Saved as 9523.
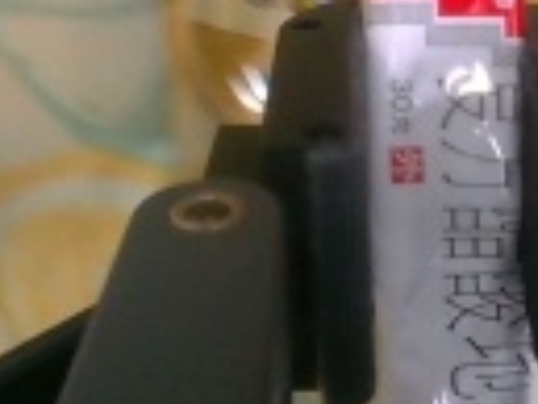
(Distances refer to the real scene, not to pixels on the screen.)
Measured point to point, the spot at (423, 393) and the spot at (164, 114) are 8.3cm apart.
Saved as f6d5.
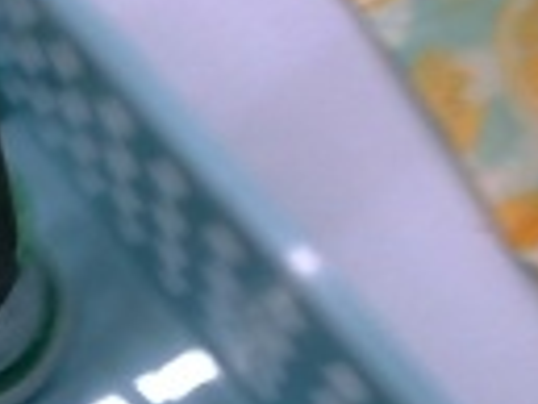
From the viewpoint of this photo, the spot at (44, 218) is 22.3cm away.
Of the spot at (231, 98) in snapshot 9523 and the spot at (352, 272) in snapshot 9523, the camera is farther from the spot at (231, 98) in snapshot 9523.
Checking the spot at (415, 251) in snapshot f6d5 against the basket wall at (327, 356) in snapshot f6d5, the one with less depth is the basket wall at (327, 356) in snapshot f6d5.
